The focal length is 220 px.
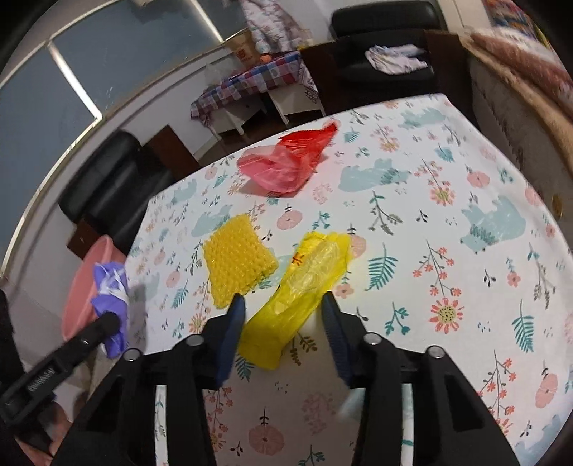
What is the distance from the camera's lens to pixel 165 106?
1.516 metres

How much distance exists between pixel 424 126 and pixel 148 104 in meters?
2.111

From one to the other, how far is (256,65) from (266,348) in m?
1.863

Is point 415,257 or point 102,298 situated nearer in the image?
point 415,257

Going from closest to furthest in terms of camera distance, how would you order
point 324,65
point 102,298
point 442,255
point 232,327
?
1. point 232,327
2. point 442,255
3. point 102,298
4. point 324,65

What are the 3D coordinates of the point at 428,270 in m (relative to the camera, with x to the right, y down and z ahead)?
(0.087, 0.017, 0.113)

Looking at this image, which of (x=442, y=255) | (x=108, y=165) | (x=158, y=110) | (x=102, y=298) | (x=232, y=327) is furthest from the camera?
(x=158, y=110)

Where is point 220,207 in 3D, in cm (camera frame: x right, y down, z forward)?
(-7.6, -4.2, 25.1)

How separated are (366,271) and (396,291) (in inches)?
0.95

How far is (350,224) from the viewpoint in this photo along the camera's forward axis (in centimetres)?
15.9

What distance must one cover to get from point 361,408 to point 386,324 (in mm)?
49

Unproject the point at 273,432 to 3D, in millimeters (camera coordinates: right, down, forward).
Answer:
(-7, 110, 93)

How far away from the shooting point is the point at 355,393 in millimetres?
93

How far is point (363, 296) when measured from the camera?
12.4 cm

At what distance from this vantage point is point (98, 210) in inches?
43.07

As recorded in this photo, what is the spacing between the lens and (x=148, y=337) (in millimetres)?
180

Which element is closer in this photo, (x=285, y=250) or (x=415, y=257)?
(x=415, y=257)

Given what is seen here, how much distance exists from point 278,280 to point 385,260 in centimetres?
7.6

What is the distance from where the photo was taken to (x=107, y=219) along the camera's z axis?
115.0 centimetres

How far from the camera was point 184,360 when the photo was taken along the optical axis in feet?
0.210

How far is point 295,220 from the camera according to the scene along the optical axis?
0.185 metres

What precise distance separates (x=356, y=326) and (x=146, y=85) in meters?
2.214

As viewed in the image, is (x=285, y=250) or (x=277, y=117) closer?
(x=285, y=250)
